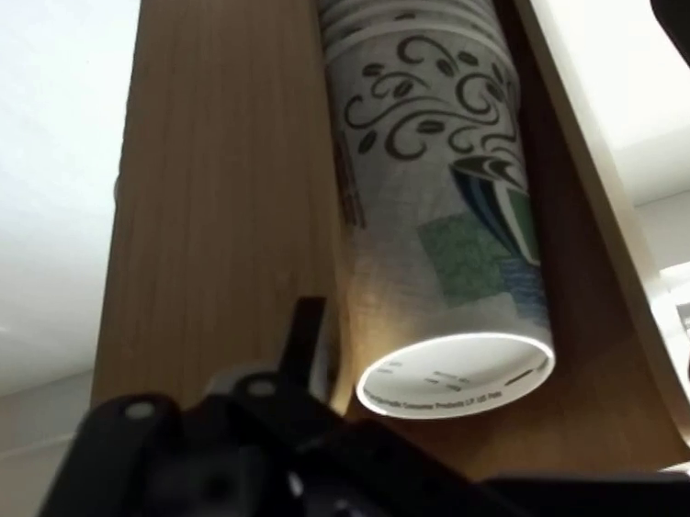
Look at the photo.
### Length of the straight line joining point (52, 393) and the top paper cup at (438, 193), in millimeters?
~1113 mm

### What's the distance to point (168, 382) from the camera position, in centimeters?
18.6 cm.

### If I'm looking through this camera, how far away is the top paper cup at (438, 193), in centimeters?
Somewhere near 18.6 cm.

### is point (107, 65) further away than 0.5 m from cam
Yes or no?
yes

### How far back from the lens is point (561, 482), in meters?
About 0.094 m.

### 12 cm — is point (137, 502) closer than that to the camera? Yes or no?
yes

